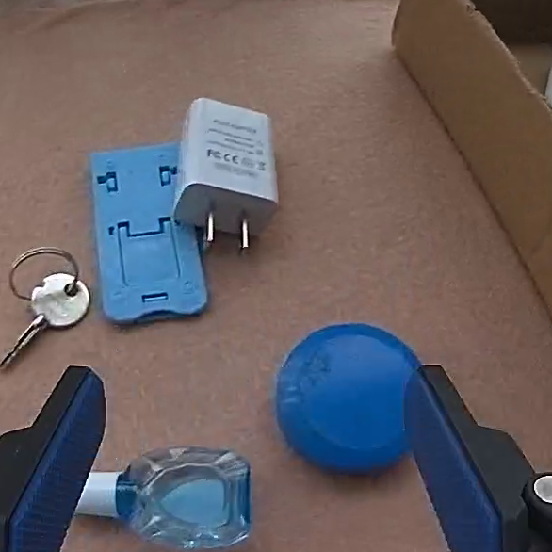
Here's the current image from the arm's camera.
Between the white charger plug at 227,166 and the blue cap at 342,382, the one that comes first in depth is the blue cap.
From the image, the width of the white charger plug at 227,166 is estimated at 4 cm.
